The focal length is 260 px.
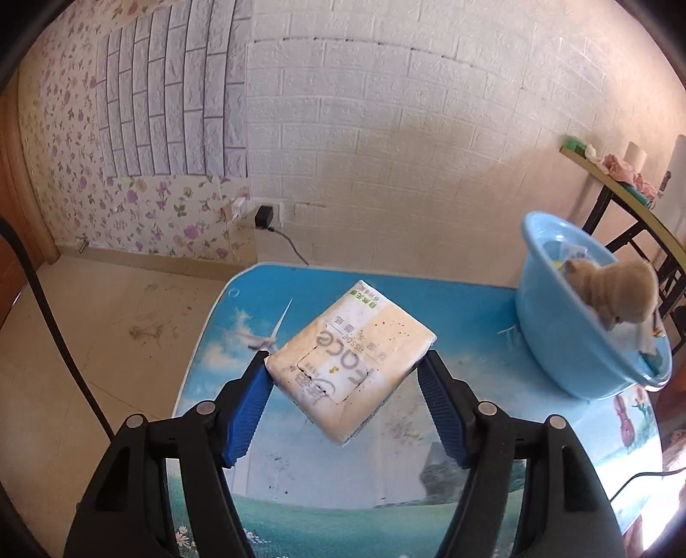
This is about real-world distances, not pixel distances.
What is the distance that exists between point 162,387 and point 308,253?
26.00 inches

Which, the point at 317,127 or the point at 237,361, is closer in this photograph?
the point at 237,361

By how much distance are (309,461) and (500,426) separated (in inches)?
4.85

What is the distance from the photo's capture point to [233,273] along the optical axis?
933 mm

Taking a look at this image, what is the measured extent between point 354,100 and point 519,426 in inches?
26.36

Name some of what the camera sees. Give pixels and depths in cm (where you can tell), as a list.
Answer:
- blue picture table [463,309]: 24.8 cm
- light blue basin [570,343]
- tan plush dog [613,292]
- plugged cable [266,216]
- cream tissue pack [350,365]: 10.0 cm

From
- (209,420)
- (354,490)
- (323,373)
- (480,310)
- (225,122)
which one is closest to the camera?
(209,420)

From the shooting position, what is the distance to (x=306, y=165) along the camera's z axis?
0.648m

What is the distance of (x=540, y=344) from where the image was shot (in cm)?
19.0

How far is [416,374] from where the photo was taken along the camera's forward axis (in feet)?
0.627

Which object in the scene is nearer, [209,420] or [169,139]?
[209,420]

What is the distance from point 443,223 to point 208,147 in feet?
2.404

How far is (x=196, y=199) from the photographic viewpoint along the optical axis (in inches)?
28.88

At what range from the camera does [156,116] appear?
0.515m

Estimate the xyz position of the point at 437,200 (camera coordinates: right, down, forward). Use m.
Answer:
(0.262, -0.243, 0.684)

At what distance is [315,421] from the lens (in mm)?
91

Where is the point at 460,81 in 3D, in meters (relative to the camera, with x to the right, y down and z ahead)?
(0.277, -0.491, 0.443)

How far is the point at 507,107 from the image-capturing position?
46.0 centimetres
